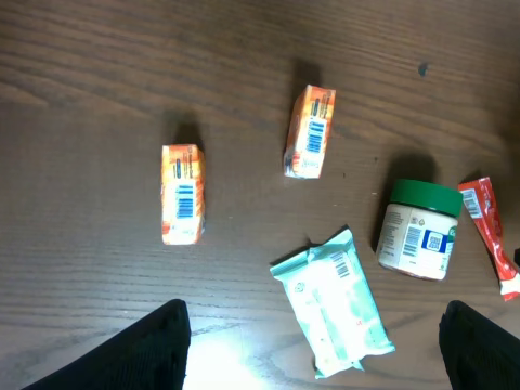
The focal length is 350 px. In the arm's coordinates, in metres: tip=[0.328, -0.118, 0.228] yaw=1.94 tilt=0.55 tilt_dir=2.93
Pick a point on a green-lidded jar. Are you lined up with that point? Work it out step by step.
Green-lidded jar: at (424, 209)
Where the gripper would land: (228, 230)
Gap right in the image ≈ 0.162 m
Gap up in the image ≈ 0.021 m
Image right, in the arm's axes = (cos(yaw), sin(yaw)) = (cos(1.94), sin(1.94)) = (-0.361, 0.933)
Image up, in the arm's axes = (-sin(yaw), cos(yaw)) = (-0.933, -0.361)
Move = gap right · image right + gap up · image up = 0.162 · (-0.361, 0.933) + 0.021 · (-0.933, -0.361) = (-0.078, 0.144) m
Target = tip + move = (0.328, -0.118) + (-0.078, 0.144) = (0.250, 0.026) m
Length of the move = √((-0.078)² + 0.144²) = 0.164 m
Lined up (within 0.02 m)? 0.164 ≥ 0.02, so no
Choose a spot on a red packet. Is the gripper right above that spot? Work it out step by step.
Red packet: at (477, 190)
Where the gripper would land: (228, 230)
Gap right in the image ≈ 0.262 m
Gap up in the image ≈ 0.039 m
Image right, in the arm's axes = (cos(yaw), sin(yaw)) = (cos(1.94), sin(1.94)) = (-0.361, 0.933)
Image up, in the arm's axes = (-sin(yaw), cos(yaw)) = (-0.933, -0.361)
Move = gap right · image right + gap up · image up = 0.262 · (-0.361, 0.933) + 0.039 · (-0.933, -0.361) = (-0.131, 0.230) m
Target = tip + move = (0.328, -0.118) + (-0.131, 0.230) = (0.197, 0.112) m
Length of the move = √((-0.131)² + 0.230²) = 0.265 m
Lined up (within 0.02 m)? 0.265 ≥ 0.02, so no
